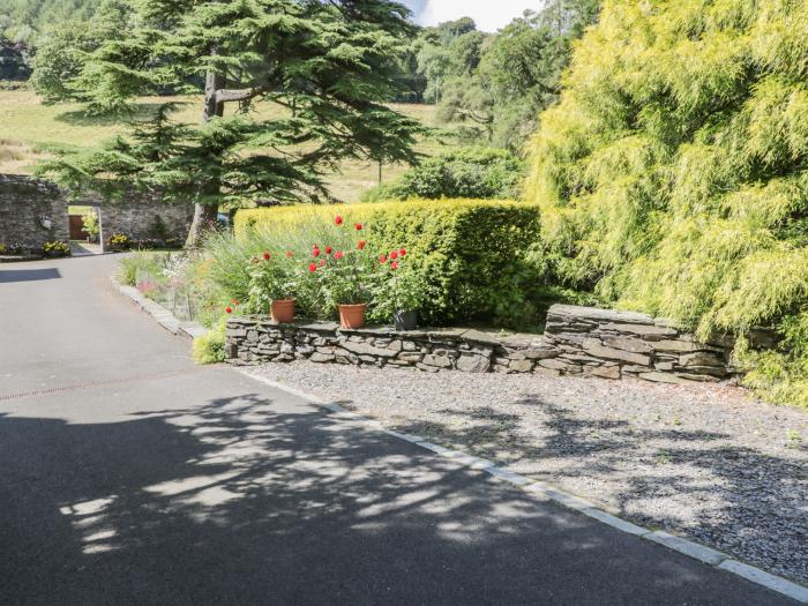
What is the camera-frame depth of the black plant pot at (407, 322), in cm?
750.4
